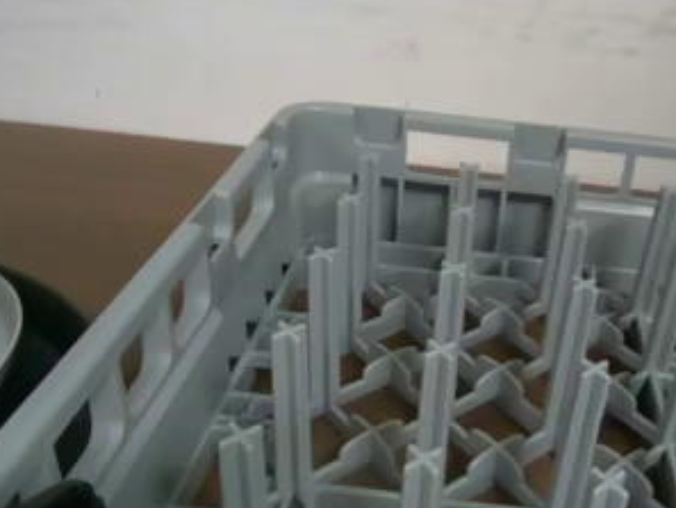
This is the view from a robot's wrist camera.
Along the viewing direction, how far away is point 672,51? -> 0.526 meters.
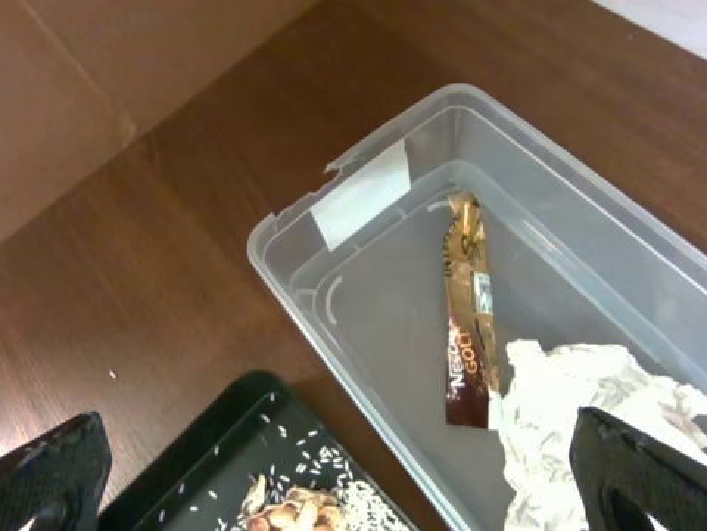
Along the viewing direction, how far away is point 321,90? -> 0.479 meters.
